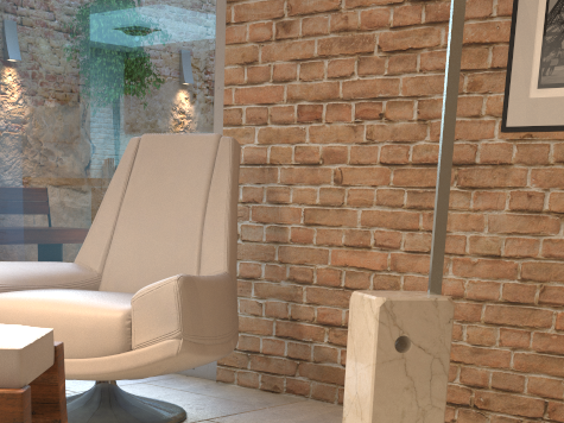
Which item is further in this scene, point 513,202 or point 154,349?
point 513,202

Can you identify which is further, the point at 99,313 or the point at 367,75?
the point at 367,75

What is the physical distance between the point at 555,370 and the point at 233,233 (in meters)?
1.23

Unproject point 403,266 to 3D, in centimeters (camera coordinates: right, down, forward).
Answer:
(43, 20, 382)

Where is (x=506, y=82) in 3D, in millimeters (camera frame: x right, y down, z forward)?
(706, -384, 3569)

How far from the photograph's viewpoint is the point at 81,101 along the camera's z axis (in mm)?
5075

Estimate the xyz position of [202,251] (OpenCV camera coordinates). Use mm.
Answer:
(-288, 141, 3854)

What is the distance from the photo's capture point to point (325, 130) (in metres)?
4.05

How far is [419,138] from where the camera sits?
3.80m

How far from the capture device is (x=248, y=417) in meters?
3.69

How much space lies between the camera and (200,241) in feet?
12.7

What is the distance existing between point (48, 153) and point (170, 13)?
3.28 ft

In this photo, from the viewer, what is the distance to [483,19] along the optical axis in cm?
366

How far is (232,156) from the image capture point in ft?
13.1

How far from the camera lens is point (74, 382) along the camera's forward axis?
4.29 meters

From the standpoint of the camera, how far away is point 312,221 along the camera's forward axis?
4.08 metres

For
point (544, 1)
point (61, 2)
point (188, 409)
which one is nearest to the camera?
point (544, 1)

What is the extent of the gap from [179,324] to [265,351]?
113cm

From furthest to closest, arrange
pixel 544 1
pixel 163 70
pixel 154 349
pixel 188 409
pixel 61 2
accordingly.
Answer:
pixel 61 2 > pixel 163 70 > pixel 188 409 > pixel 544 1 > pixel 154 349

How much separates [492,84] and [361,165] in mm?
551

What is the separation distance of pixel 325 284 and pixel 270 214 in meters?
0.38

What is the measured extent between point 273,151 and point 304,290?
1.79 feet

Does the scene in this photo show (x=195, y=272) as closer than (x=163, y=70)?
Yes
